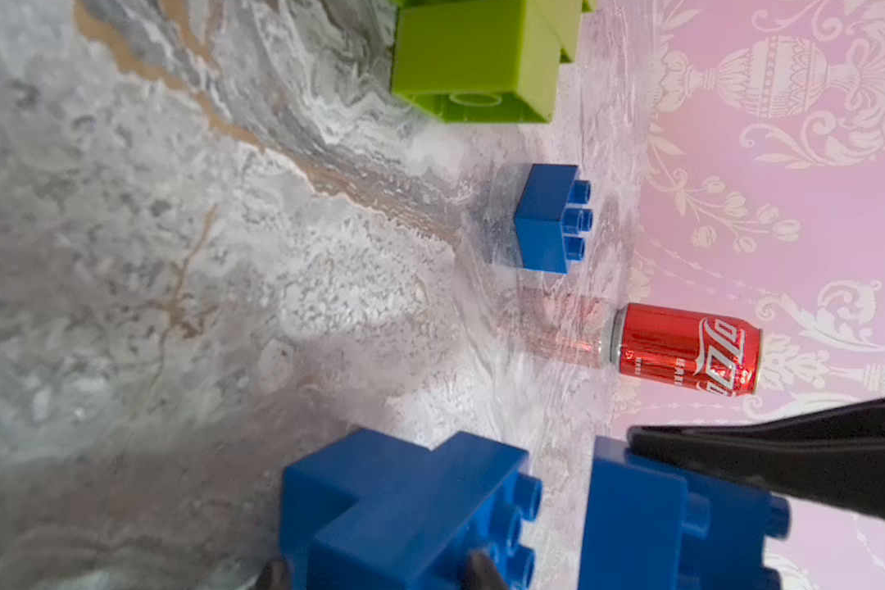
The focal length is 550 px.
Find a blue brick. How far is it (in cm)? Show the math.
Location: (677, 532)
Opposite edges: (584, 529), (762, 553)
Span in pixels = sqrt((762 - 584)^2 + (553 - 529)^2) = 180 px
True span ≈ 4.2 cm
Depth = focal length * true span / span in pixels = 550 * 4.2 / 180 = 12.8 cm
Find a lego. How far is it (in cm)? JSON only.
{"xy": [551, 221], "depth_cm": 22.1}
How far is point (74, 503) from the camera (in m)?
0.076
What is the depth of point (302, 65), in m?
0.106
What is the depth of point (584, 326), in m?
0.399
